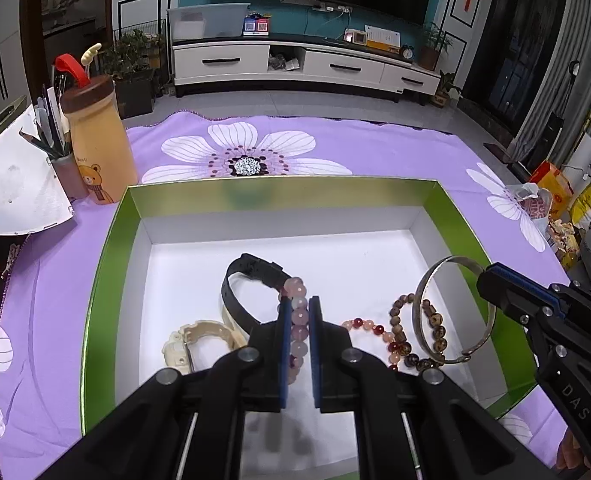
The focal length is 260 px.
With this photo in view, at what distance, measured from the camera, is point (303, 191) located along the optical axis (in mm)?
207

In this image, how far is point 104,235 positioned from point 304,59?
169.7 cm

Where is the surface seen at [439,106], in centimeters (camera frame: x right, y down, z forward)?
(136.6, -126.8, 199.9)

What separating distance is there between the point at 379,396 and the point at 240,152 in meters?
0.331

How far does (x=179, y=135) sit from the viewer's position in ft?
1.130

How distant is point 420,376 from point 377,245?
7.80 inches

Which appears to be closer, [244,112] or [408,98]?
[244,112]

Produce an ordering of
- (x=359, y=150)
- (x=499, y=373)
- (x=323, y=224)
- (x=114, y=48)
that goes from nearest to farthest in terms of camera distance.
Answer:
(x=499, y=373) → (x=323, y=224) → (x=359, y=150) → (x=114, y=48)

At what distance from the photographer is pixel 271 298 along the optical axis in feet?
0.682

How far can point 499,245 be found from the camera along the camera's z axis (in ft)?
0.945

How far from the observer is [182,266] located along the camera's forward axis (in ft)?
0.701

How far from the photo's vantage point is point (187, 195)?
0.187 meters

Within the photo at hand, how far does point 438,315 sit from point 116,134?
363 mm

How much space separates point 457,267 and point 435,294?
0.123 feet

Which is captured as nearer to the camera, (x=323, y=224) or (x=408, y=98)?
(x=323, y=224)

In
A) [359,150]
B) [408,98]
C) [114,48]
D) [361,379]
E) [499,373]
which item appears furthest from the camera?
[408,98]

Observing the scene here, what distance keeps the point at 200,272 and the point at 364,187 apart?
0.156 m

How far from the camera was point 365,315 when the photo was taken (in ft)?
0.680

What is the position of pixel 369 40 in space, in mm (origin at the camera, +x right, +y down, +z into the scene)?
(576, -1545, 1559)

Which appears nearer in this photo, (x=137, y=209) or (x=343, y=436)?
(x=343, y=436)

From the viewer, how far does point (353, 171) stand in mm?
336

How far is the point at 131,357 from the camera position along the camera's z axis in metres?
0.145

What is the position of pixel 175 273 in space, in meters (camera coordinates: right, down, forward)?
(-0.103, 0.029, 0.209)
